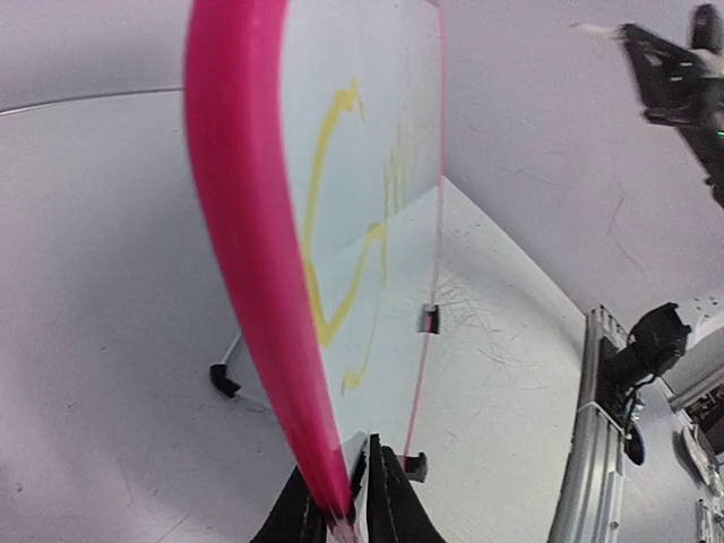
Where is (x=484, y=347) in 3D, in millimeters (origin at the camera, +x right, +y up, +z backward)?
(157, -99, -432)

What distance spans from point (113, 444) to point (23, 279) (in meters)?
0.140

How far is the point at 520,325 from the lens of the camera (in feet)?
1.670

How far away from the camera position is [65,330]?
209 millimetres

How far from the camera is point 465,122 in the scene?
71.2 centimetres

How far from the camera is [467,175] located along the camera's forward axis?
0.742 meters

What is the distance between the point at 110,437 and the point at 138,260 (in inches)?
5.69

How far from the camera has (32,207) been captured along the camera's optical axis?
0.818ft

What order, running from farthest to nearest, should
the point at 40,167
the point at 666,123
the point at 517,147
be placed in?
1. the point at 517,147
2. the point at 40,167
3. the point at 666,123

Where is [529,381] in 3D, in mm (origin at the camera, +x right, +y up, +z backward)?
(222, -146, -431)

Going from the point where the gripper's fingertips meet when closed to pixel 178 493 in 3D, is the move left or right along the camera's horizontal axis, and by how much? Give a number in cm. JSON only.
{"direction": "left", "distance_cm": 10.3}

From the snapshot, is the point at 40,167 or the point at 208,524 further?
the point at 40,167

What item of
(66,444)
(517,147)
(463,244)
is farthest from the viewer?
(517,147)

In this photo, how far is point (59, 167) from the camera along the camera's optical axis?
290 millimetres

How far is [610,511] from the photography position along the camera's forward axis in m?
0.314

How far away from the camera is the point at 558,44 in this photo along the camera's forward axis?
558 millimetres

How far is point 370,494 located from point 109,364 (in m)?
0.217

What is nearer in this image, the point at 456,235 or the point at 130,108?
the point at 130,108

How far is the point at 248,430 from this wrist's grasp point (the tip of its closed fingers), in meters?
0.170

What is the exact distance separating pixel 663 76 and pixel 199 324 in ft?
1.484

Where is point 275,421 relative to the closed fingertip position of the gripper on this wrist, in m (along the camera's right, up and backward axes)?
(-0.054, -0.058, -0.157)

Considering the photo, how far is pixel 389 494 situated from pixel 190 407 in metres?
0.199

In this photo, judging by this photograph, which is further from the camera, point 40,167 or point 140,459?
point 40,167

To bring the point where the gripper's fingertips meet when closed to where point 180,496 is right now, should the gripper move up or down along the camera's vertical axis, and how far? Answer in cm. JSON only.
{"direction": "down", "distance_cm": 8.5}

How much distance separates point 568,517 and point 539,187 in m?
0.570

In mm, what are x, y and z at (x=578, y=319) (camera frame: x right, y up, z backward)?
(425, -103, -634)

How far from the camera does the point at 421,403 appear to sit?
1.084 feet
